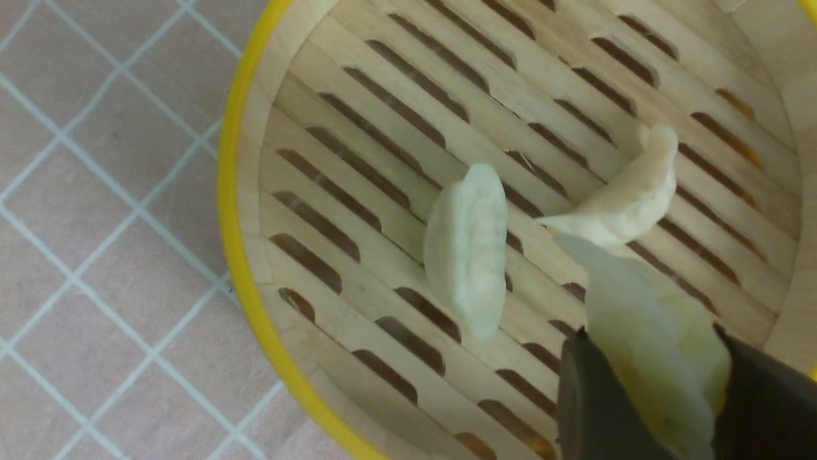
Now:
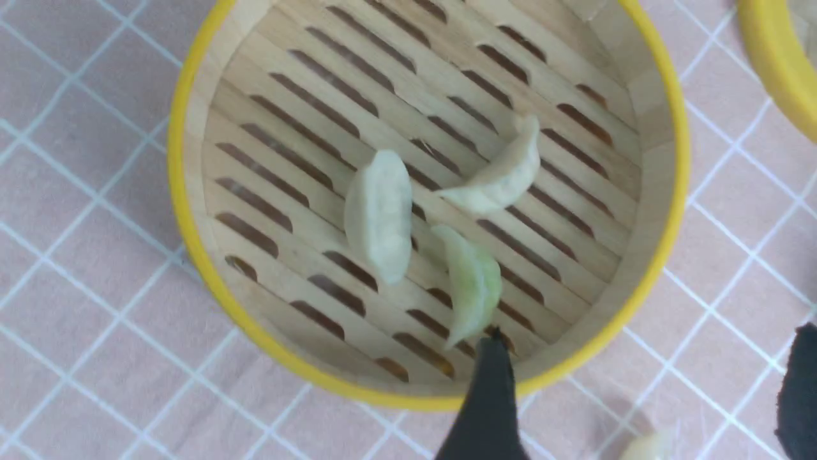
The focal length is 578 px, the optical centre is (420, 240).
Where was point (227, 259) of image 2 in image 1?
[281, 293]
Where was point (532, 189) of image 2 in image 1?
[663, 220]
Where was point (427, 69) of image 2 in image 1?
[530, 66]
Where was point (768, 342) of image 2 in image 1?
out of view
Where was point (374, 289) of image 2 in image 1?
[456, 339]
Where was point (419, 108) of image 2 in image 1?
[519, 113]
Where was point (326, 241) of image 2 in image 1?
[400, 275]
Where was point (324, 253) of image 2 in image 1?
[396, 290]
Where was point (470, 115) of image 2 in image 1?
[584, 126]
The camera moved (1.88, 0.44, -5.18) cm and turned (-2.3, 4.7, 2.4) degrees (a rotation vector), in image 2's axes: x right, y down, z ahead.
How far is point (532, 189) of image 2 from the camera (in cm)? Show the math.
Same point in image 1: (663, 220)
Lens distortion: small
Corrected for the turn = (663, 220) rotated by (2.3, -4.7, -2.4) degrees = (608, 189)
Shift in x = 608 − 532 = 76 px
Pixels from centre = 608 − 420 = 188 px
Depth = (focal length × move right − pixels from centre × move ahead) ÷ shift = (578 × 1.88 − 188 × (-5.18)) ÷ 76 = (1086.64 − (-973.84)) ÷ 76 = 2060.48 ÷ 76 = 27.1 cm
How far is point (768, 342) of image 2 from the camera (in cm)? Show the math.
Same point in image 1: out of view, so can't triangulate
Depth by eye ≈ 32.2 cm
